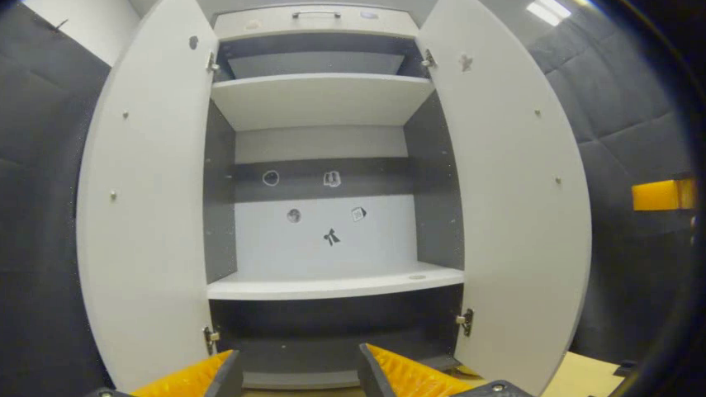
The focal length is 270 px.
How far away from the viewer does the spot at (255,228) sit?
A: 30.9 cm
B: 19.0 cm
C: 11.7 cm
A
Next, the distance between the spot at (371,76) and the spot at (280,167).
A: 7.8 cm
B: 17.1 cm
B
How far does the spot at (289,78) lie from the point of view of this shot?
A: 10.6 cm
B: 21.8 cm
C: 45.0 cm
B
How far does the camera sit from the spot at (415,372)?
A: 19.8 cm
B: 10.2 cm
B
